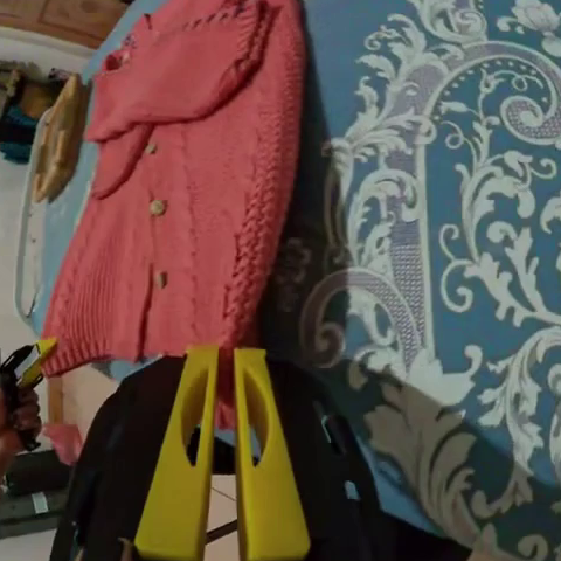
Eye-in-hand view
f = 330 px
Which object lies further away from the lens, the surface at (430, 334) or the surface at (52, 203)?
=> surface at (52, 203)
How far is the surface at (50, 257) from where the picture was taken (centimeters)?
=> 145.8
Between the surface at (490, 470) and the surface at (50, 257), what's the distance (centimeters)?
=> 187.1
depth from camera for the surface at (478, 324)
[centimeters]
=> 26.8
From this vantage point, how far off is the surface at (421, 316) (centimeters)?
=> 30.5
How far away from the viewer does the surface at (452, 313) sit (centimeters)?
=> 28.5
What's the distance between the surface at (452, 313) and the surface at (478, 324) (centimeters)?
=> 2.6
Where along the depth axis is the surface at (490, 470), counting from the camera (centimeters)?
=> 22.9
